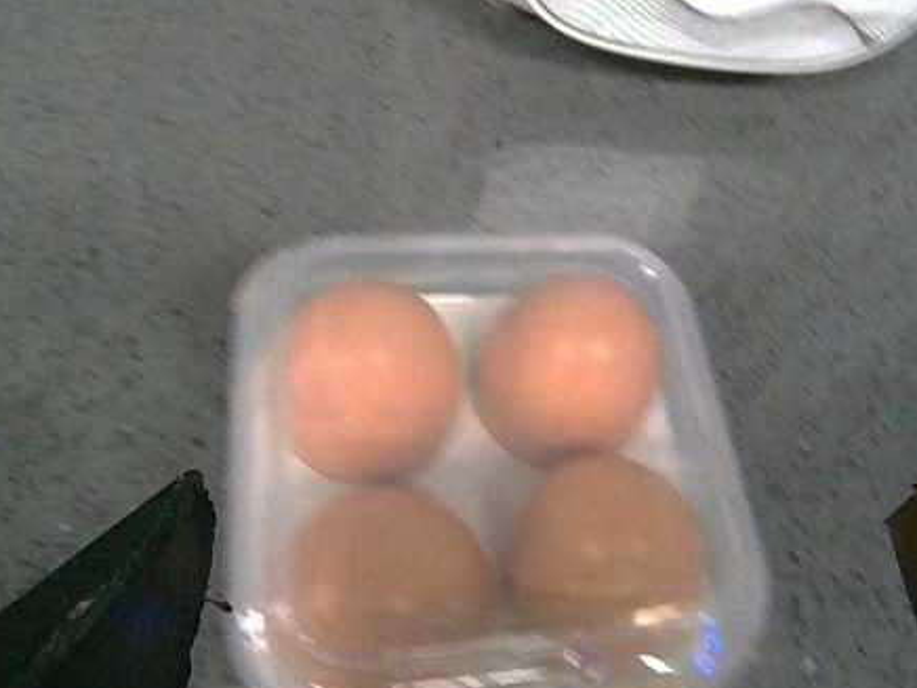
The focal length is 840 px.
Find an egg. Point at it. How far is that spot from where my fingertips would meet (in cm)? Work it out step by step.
Where the fingertips would meet: pixel (552, 505), depth ≈ 10.2 cm
Egg: pixel (571, 358), depth ≈ 17.3 cm
Ahead = object depth - fingertip depth = 17.3 - 10.2 = 7.1 cm
Right of the fingertips ≈ 1.0 cm
Down from the fingertips ≈ -1.5 cm
Total distance = √(ahead² + right² + down²) = √(7.1² + 1.0² + (-1.5)²) = 7.3 cm
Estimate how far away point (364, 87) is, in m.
0.28
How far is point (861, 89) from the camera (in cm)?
33.8
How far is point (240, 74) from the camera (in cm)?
27.8
